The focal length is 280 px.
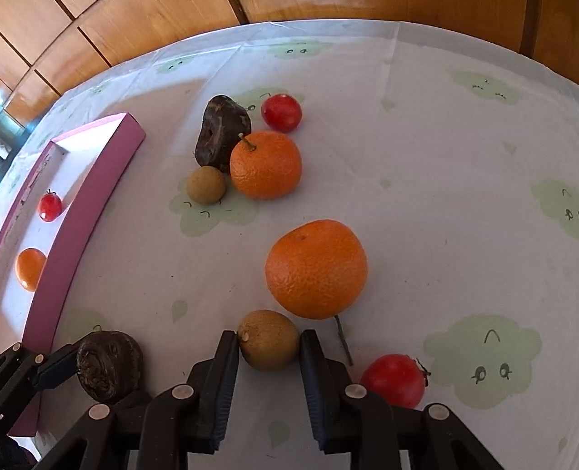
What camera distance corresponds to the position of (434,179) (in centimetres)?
14.3

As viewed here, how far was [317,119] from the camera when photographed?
0.600 ft

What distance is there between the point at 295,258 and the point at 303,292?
0.043 ft

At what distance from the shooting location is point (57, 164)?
272mm

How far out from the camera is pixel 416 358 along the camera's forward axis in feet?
0.346

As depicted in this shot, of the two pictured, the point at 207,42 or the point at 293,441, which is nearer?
the point at 293,441

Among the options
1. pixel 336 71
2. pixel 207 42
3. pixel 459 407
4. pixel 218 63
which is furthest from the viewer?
pixel 207 42

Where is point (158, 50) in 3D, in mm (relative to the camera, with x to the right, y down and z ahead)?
(-213, -327, 365)

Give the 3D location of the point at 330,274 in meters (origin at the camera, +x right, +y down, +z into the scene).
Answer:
(0.015, 0.014, 0.100)

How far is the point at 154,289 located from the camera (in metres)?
0.151

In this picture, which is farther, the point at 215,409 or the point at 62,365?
the point at 62,365

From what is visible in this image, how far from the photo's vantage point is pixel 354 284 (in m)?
0.103

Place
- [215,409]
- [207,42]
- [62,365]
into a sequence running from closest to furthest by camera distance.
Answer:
[215,409] → [62,365] → [207,42]

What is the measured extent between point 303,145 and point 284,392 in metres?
0.144

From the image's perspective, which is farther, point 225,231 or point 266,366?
point 225,231

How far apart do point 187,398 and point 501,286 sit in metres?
0.145

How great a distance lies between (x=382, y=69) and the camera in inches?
7.72

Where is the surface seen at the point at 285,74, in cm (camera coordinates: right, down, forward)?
(-0.1, -14.3, 21.9)

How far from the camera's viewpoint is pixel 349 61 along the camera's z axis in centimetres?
21.0

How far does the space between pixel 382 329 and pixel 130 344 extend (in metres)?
0.129

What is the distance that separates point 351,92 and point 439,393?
20.0 cm

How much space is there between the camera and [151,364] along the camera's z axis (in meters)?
0.129

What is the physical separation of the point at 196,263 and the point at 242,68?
0.672ft
